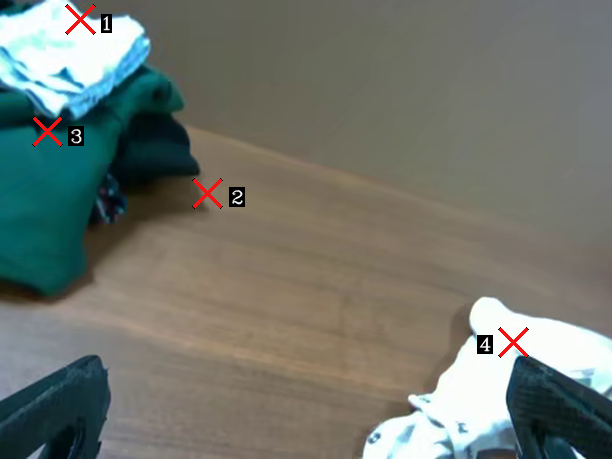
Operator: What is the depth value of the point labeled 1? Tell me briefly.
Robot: Its depth is about 14.3 inches.
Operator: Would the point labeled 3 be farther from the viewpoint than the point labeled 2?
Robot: no
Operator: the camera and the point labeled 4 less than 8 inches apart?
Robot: no
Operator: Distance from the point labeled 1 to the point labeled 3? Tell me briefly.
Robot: Best guess: 5.0 inches.
